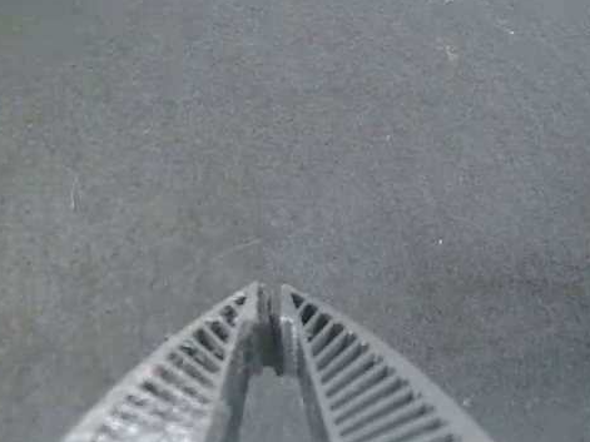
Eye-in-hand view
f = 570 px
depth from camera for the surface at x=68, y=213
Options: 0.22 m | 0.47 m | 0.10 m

0.22 m

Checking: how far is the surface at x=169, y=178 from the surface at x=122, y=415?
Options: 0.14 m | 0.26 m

0.14 m

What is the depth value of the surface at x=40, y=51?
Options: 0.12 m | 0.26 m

0.26 m

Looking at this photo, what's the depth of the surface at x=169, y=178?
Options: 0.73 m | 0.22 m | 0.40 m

0.22 m

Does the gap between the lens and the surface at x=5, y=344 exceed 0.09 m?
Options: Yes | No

Yes

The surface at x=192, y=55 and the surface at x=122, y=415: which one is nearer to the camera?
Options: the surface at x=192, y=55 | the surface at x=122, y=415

the surface at x=122, y=415

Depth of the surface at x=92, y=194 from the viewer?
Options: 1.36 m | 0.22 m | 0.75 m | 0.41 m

0.22 m

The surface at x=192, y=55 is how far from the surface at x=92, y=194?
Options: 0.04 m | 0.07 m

0.07 m

